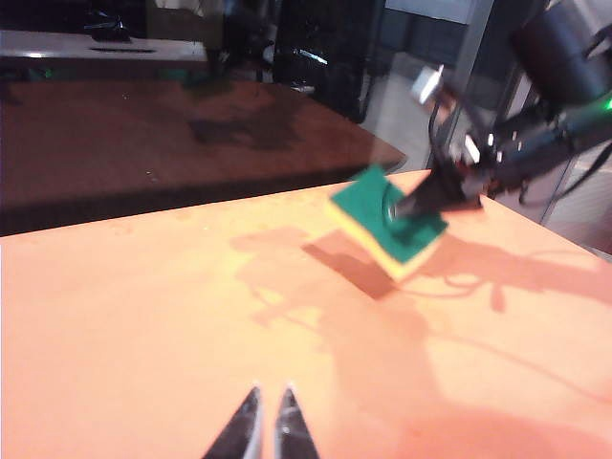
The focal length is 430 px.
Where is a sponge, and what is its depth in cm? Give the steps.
Position in the image: (398, 243)
Endpoints: (353, 182), (426, 257)
Apparent size = √((426 - 353)² + (257 - 182)²) = 105 px
True size ≈ 10.1 cm
Distance = focal length · true size / apparent size = 430 · 10.1 / 105 = 41.4 cm
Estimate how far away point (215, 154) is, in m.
0.670
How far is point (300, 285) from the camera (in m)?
0.424
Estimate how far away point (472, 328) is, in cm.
40.8
